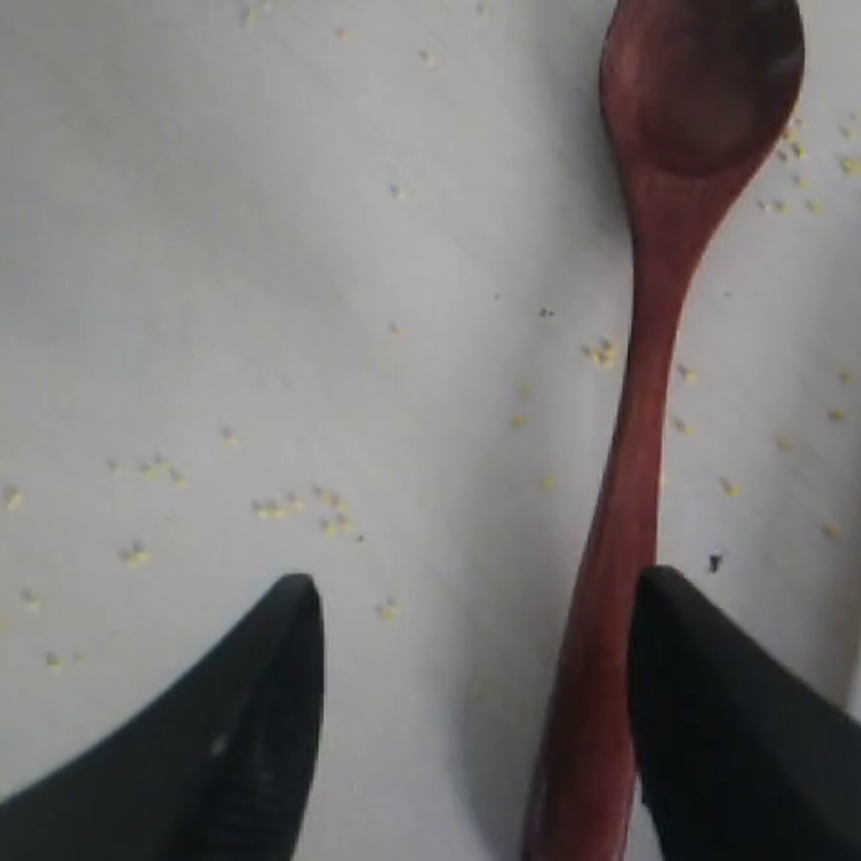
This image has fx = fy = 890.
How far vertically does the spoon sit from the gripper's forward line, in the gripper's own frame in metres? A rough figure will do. up: 0.07 m
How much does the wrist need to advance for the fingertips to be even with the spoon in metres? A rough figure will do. 0.09 m
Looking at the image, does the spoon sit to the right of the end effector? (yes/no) yes
